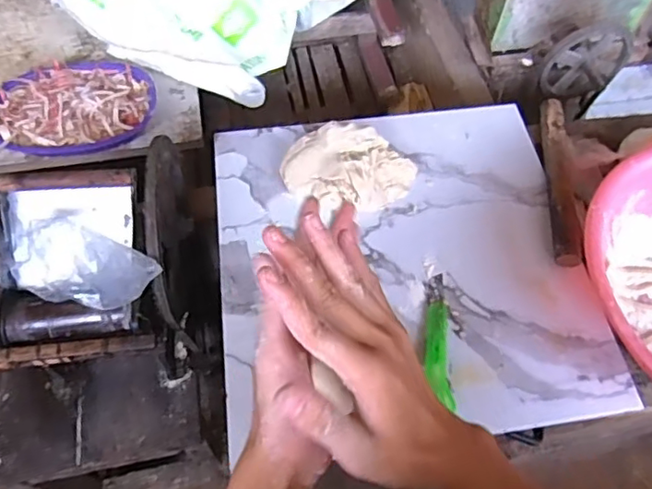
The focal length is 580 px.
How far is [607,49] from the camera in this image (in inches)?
47.97

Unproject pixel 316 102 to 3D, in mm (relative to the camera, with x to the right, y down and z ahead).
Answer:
(-23, -368, 1483)

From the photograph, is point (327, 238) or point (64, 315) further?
point (64, 315)

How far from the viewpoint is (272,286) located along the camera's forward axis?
30.7cm

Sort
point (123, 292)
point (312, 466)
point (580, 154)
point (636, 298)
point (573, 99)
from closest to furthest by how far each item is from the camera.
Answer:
1. point (312, 466)
2. point (123, 292)
3. point (636, 298)
4. point (580, 154)
5. point (573, 99)

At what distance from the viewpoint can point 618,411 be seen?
0.725 meters

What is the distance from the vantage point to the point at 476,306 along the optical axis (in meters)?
0.780

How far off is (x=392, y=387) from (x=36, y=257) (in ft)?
1.875

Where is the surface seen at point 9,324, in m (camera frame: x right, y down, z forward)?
(-0.387, 0.095, 0.734)

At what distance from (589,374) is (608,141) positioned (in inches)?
16.97

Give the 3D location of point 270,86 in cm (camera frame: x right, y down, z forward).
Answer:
(-14.3, -41.4, 149.3)

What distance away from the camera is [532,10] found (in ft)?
3.898

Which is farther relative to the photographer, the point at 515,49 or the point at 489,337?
the point at 515,49

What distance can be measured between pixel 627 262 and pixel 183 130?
32.90 inches

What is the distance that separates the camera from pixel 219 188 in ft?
2.834

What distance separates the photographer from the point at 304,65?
153.8 centimetres

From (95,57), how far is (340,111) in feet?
1.938

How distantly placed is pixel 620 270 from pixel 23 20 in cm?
132.5

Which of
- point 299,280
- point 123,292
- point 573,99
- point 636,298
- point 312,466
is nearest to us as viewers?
point 299,280

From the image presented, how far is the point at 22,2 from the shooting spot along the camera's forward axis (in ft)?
4.372

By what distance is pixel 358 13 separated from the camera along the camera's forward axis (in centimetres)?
137.1

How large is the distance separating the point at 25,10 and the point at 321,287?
1327 millimetres

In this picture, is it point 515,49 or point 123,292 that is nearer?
point 123,292
